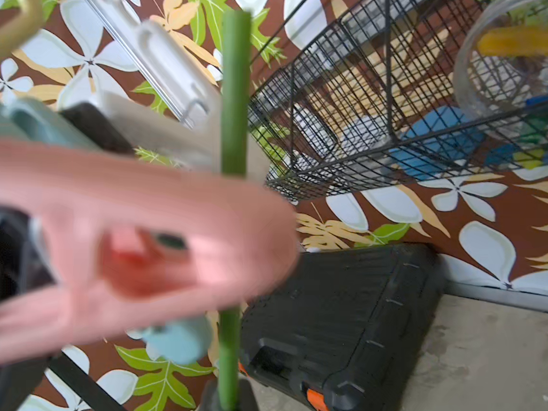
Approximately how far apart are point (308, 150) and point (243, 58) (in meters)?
0.539

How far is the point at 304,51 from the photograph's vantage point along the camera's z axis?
1.297 ft

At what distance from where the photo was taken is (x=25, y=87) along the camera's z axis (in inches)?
23.92

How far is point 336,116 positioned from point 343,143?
45 millimetres

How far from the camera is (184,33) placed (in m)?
0.582

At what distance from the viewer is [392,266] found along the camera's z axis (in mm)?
535

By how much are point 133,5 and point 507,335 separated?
2.601ft

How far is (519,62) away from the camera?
0.251 meters

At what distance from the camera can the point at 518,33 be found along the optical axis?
0.787 feet

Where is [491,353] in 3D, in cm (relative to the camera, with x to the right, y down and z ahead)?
(25.8, 16.8, 43.3)

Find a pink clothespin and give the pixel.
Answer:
(74, 220)

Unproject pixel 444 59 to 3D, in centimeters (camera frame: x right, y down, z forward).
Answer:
(16.2, -13.2, 35.0)

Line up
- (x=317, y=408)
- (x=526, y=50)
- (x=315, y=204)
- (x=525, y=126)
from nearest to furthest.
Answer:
(x=525, y=126), (x=526, y=50), (x=317, y=408), (x=315, y=204)

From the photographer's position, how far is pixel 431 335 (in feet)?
1.634

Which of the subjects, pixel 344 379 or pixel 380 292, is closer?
pixel 344 379

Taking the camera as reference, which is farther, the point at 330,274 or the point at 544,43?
the point at 330,274

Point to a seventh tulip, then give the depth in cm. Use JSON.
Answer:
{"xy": [234, 91], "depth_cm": 5.4}

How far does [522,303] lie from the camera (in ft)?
1.560

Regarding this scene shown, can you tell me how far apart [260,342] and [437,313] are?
0.291 meters
